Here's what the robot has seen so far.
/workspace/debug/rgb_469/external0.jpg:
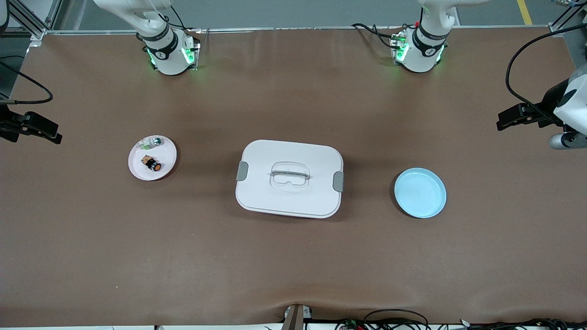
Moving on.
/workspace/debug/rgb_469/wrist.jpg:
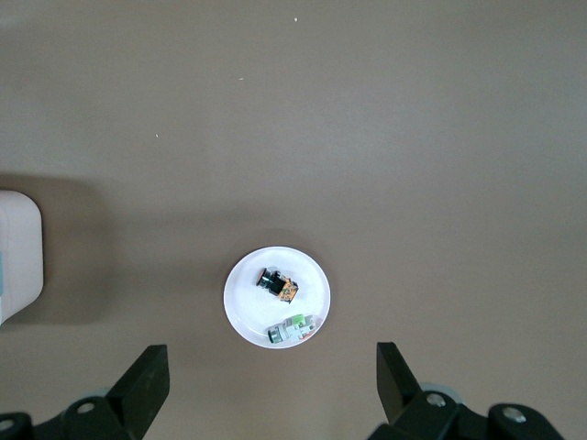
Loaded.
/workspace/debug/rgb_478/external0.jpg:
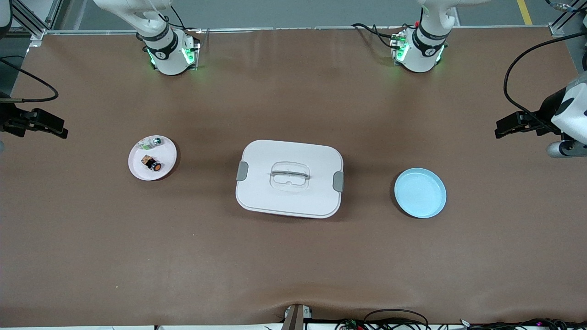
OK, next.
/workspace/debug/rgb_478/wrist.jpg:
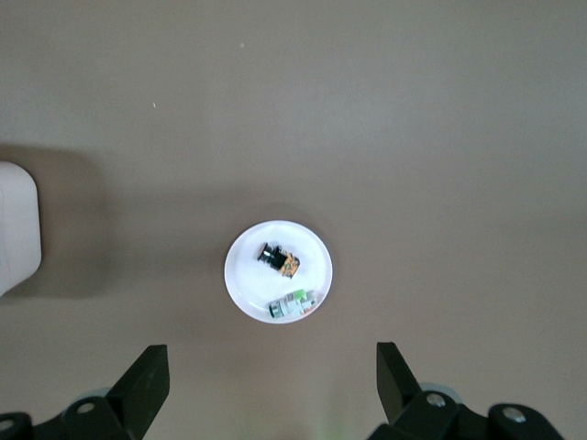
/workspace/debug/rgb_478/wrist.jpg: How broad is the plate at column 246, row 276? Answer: 182 millimeters.
